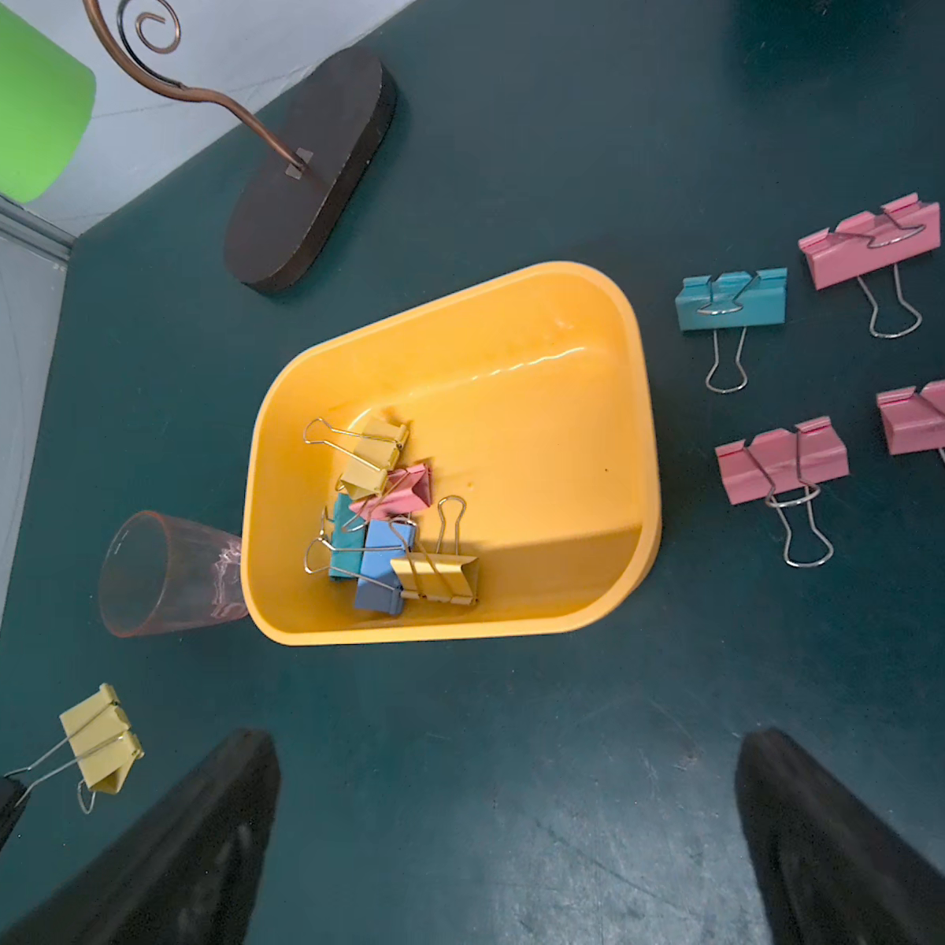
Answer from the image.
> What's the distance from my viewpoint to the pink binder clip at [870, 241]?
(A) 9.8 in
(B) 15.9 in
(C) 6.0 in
A
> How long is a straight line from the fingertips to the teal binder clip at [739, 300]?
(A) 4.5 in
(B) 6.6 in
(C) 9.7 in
C
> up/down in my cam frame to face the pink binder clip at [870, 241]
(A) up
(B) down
A
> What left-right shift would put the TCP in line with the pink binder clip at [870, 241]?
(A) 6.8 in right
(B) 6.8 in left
A
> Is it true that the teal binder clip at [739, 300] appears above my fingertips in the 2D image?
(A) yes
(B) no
A
